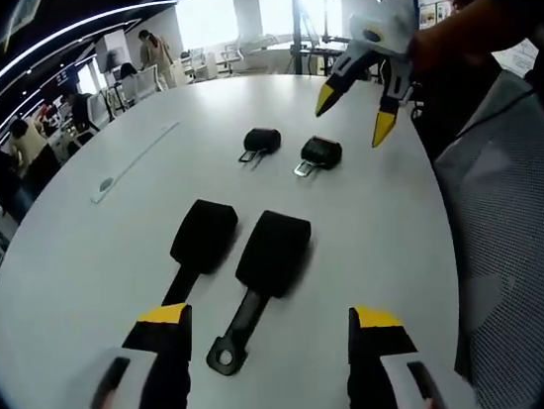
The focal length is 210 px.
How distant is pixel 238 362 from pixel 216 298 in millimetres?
65

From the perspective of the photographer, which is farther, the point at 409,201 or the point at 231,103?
the point at 231,103

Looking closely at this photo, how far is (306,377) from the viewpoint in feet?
0.40

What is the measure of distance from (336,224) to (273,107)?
0.35 m

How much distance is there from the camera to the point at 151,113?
59.9 cm

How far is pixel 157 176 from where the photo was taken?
316mm

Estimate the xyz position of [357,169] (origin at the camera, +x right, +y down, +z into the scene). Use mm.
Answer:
(123, -50, 280)

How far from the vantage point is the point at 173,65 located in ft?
8.33

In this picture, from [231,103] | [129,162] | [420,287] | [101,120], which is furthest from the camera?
[101,120]

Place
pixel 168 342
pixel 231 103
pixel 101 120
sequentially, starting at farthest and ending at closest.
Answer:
pixel 101 120, pixel 231 103, pixel 168 342

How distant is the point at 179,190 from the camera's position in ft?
0.93

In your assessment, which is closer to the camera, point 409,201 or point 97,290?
point 97,290

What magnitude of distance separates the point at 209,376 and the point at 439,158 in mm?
421

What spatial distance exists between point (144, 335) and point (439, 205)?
33.2 cm

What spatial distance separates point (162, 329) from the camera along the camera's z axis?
71 millimetres

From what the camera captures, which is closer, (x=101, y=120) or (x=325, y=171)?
(x=325, y=171)

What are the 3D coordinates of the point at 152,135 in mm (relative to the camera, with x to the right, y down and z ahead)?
(-300, -177, 447)

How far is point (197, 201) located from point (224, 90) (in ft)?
1.89

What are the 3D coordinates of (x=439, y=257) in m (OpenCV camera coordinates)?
(0.189, 0.059, 0.174)

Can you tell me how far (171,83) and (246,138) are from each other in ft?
10.54

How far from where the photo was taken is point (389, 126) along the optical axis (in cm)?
22.6

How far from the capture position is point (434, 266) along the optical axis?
0.17 m

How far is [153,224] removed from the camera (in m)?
0.24
